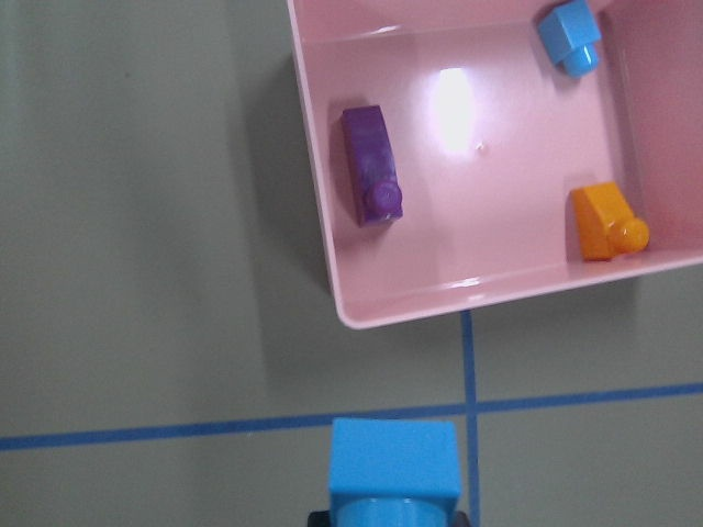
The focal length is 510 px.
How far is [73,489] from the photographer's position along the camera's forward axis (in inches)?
15.56

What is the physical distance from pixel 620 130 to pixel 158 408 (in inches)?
18.73

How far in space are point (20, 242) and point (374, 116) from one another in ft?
0.966

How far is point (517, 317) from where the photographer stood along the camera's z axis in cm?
45.6

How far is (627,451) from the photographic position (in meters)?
0.467

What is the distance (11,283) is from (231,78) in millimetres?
238

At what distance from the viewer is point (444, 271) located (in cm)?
44.6

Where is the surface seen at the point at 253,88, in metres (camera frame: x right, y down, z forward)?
(-0.083, -0.149, 0.428)

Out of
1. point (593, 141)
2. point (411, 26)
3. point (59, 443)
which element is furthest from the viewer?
point (593, 141)

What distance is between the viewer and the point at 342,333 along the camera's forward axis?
0.432m

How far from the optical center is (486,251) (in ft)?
1.483

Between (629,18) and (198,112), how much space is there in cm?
39.4

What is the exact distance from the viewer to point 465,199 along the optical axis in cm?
45.1

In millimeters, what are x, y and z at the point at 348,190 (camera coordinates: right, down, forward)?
(-3, -65, 435)

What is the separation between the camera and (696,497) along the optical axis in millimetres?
477

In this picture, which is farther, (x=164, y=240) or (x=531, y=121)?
(x=531, y=121)

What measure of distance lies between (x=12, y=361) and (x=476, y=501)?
39.6 centimetres

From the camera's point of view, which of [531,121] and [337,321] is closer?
[337,321]

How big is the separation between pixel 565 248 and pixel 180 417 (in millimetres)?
363

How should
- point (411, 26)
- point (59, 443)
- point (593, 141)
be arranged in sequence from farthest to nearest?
point (593, 141)
point (411, 26)
point (59, 443)

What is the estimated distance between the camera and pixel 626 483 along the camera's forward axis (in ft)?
1.529

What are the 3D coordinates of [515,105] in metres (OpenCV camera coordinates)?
(0.148, -0.145, 0.461)
